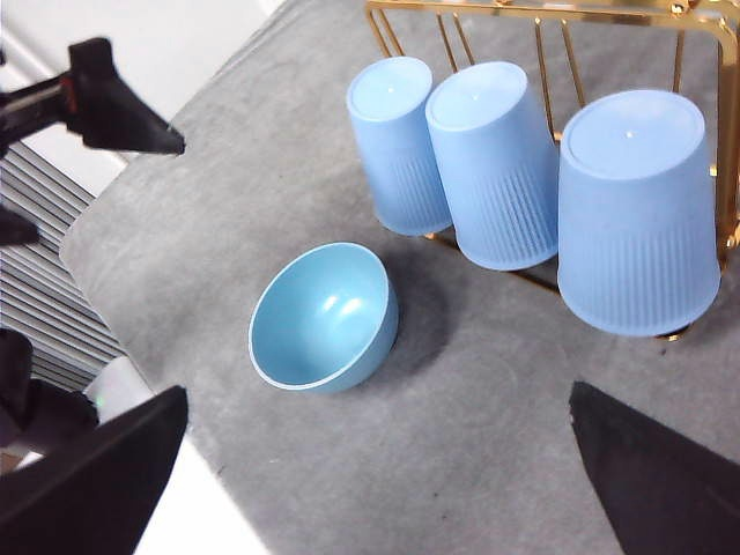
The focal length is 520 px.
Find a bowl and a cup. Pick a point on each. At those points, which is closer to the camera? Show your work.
Bowl: at (325, 318), depth ≈ 42.8 cm
Cup: at (386, 97), depth ≈ 32.3 cm
Comparison: 32.3 < 42.8
Answer: cup
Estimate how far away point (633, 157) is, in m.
0.218
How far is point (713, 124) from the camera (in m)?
0.372
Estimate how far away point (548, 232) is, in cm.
31.8
